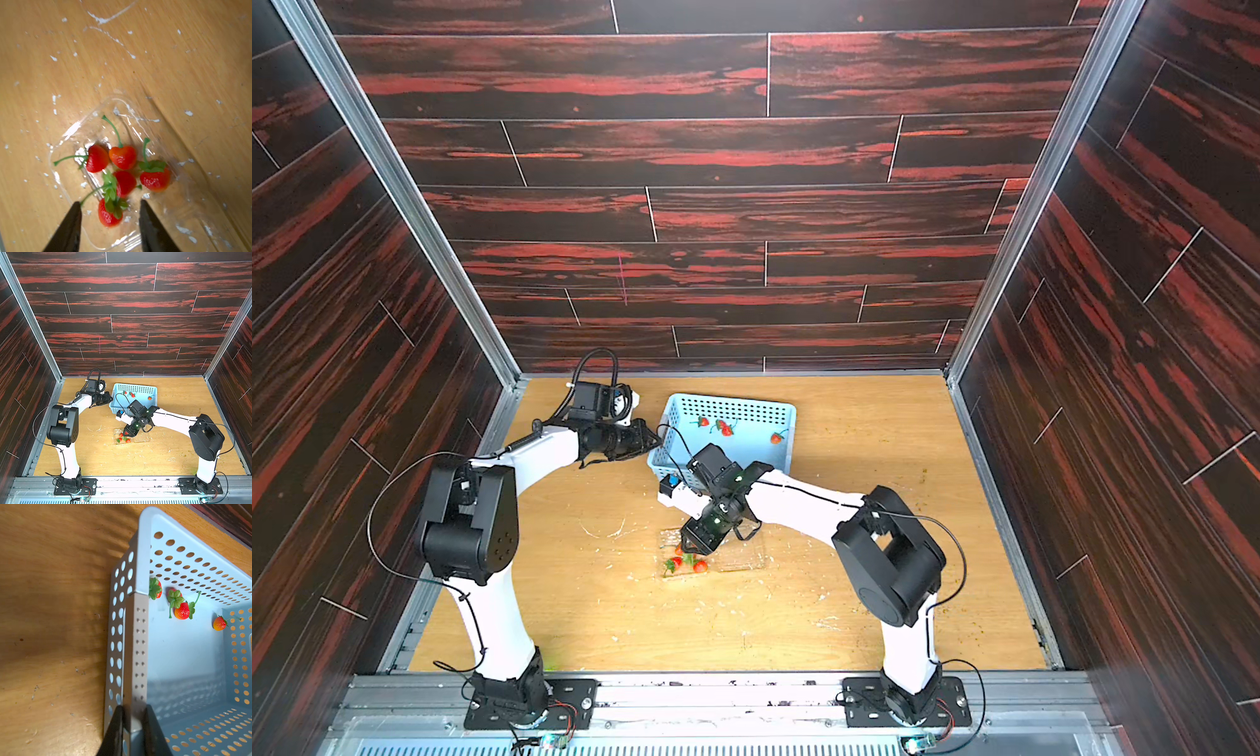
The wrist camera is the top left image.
The spot at pixel (240, 105) appears at a camera distance of 0.143 meters.
The estimated depth of the spot at pixel (214, 37) from the camera is 0.149 meters.
From the viewpoint of this photo, the spot at pixel (0, 73) is 0.200 meters away.
